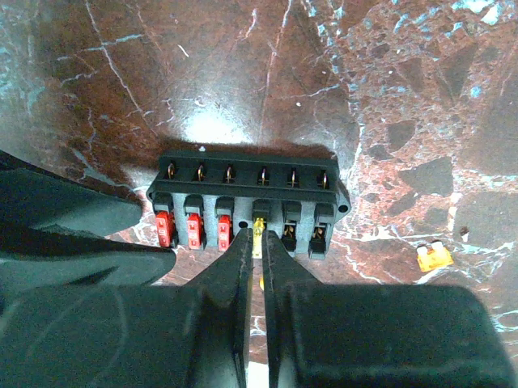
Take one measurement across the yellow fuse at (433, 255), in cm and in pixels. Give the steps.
True span ~ 1.9 cm
Endpoints: (418, 261), (448, 251)
Span in pixels = sqrt((448 - 418)**2 + (261 - 251)**2) = 32 px
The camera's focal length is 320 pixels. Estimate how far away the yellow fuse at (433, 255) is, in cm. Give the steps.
Depth = focal length * true span / span in pixels = 320 * 1.9 / 32 = 19.0 cm
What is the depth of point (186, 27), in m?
0.13
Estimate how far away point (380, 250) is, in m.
0.20
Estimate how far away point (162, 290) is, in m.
0.03
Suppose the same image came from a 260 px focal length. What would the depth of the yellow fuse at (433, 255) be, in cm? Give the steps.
Depth = focal length * true span / span in pixels = 260 * 1.9 / 32 = 15.4 cm
